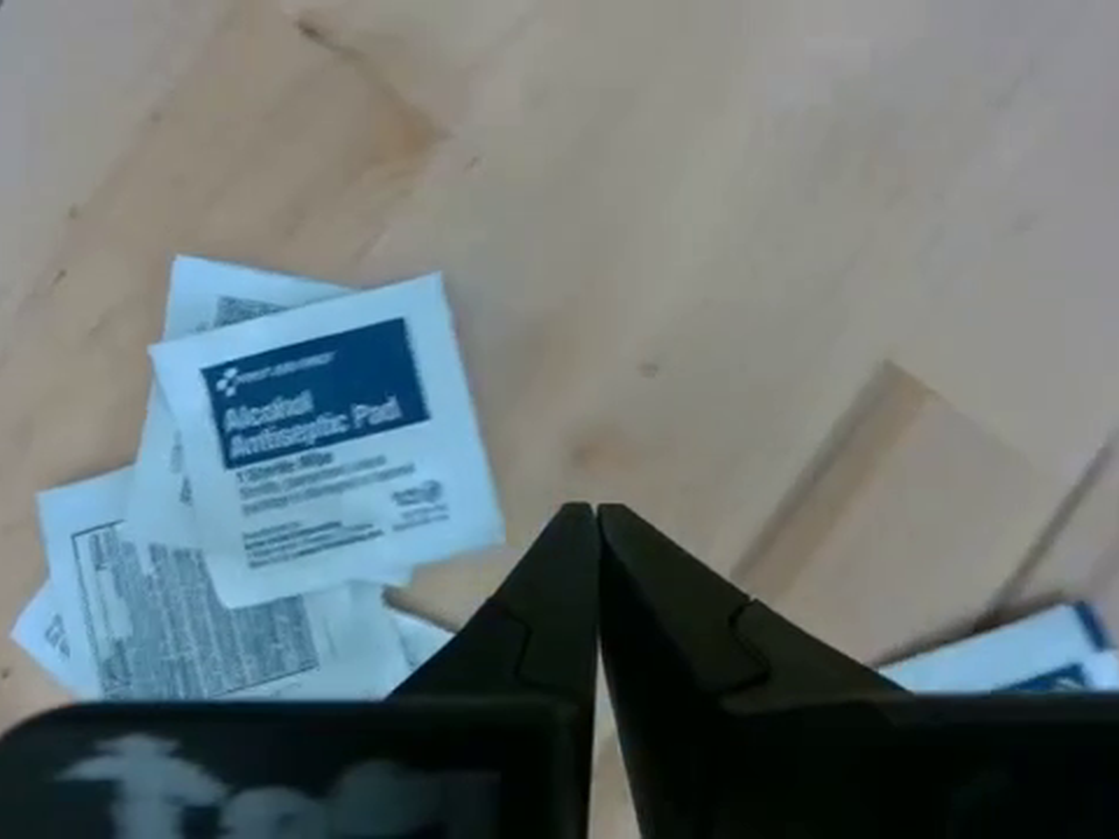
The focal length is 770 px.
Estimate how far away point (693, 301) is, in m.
0.137
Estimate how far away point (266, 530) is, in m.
0.132
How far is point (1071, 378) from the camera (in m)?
0.139
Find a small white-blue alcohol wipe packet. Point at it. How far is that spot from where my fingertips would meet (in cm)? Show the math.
Where the fingertips would meet: at (611, 548), depth ~ 10.9 cm
Small white-blue alcohol wipe packet: at (318, 395), depth ~ 13.4 cm
Ahead = object depth - fingertip depth = 13.4 - 10.9 = 2.5 cm
Right of the fingertips ~ -4.9 cm
Down from the fingertips ~ -2.3 cm
Straight-line distance = sqrt(ahead**2 + right**2 + down**2) = sqrt(2.5**2 + (-4.9)**2 + (-2.3)**2) = 6.0 cm
